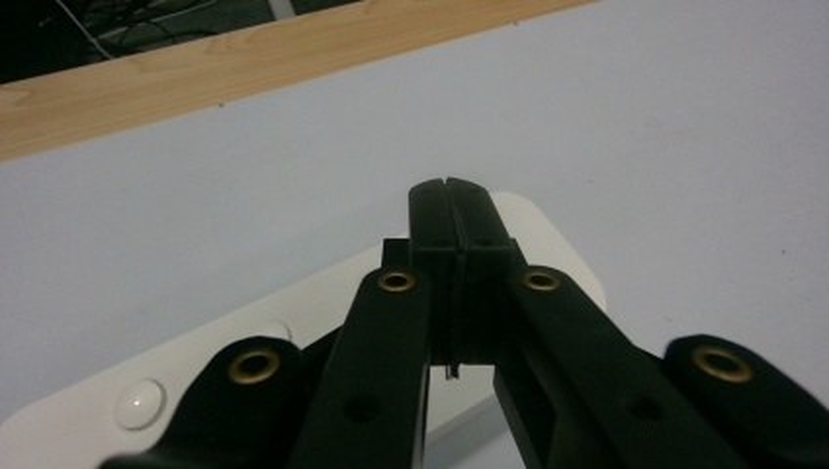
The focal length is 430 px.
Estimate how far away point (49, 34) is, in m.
1.129
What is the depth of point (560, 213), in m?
0.214
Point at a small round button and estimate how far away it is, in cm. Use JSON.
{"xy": [139, 401], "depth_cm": 13.0}
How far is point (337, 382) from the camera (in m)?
0.055
